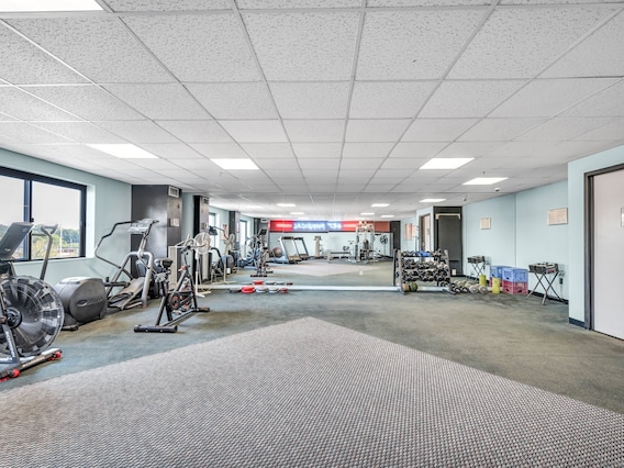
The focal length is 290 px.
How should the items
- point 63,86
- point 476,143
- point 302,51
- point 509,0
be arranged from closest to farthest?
1. point 509,0
2. point 302,51
3. point 63,86
4. point 476,143

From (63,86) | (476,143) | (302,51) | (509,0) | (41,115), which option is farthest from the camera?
(476,143)

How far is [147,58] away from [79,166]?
410cm

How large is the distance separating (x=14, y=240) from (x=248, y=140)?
2.50 metres

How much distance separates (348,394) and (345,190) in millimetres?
5645

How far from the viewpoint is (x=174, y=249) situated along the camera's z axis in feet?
21.8

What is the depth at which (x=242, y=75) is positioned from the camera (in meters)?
2.13

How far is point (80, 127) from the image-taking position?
3.20m

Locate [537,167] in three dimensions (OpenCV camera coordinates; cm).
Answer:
(375, -110, 465)

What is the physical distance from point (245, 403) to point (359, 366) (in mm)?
1133

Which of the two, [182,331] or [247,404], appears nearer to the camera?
[247,404]

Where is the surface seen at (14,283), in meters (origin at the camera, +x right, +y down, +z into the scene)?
(-2.80, 0.47, 2.78)

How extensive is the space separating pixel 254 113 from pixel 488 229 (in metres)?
7.87

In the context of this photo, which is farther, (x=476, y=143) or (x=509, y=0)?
(x=476, y=143)

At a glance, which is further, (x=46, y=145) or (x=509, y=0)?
(x=46, y=145)

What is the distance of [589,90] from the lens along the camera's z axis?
7.31 ft

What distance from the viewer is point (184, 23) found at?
1612 mm

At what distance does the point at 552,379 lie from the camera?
8.08 feet

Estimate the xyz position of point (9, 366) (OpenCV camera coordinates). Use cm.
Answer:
(-271, 119, 264)

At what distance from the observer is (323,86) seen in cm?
226

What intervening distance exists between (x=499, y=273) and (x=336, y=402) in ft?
21.6

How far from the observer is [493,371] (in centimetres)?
260

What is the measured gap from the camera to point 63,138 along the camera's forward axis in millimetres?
3573
